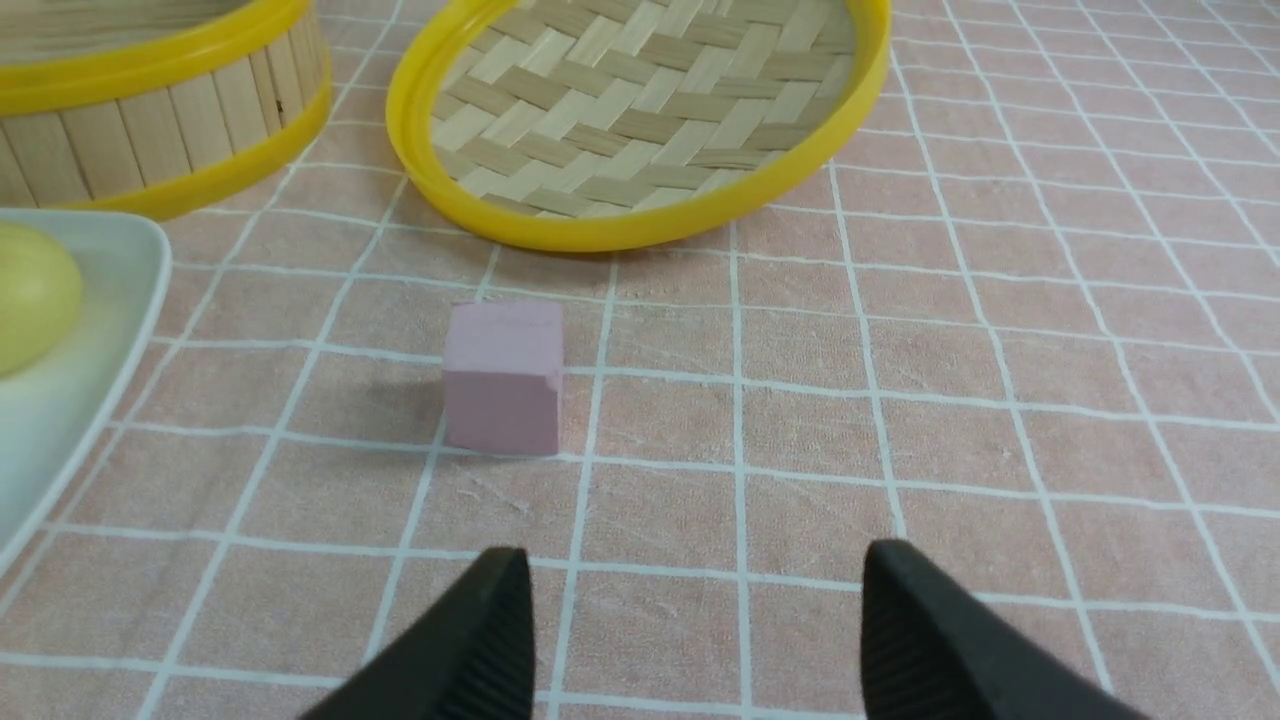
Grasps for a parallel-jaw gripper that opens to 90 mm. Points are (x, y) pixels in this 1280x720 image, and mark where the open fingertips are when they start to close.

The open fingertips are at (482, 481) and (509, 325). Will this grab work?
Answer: Yes

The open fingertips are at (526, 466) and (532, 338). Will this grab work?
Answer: Yes

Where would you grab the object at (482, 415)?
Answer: [[422, 393], [596, 399]]

